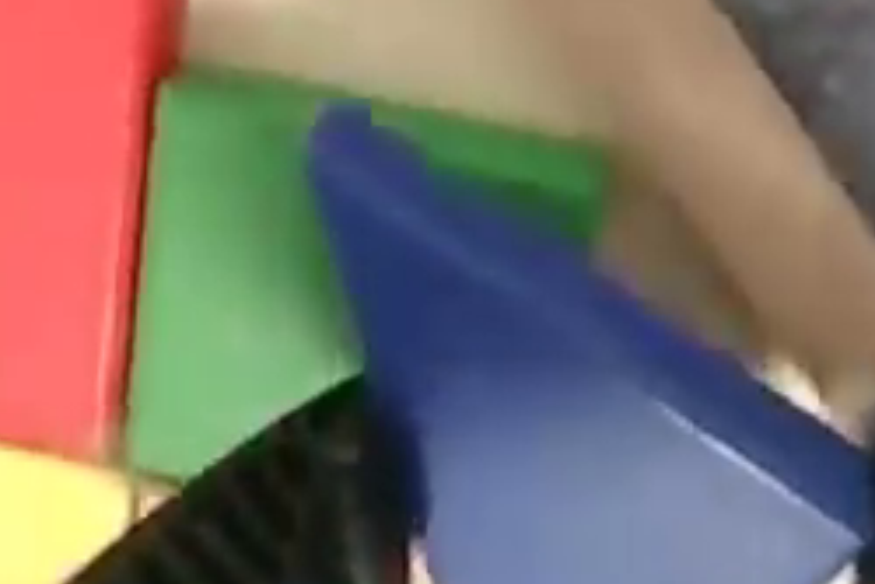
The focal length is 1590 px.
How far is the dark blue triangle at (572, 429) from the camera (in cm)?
12.3
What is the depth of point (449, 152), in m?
0.128
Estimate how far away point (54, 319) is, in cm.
14.0
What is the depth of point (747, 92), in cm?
12.3
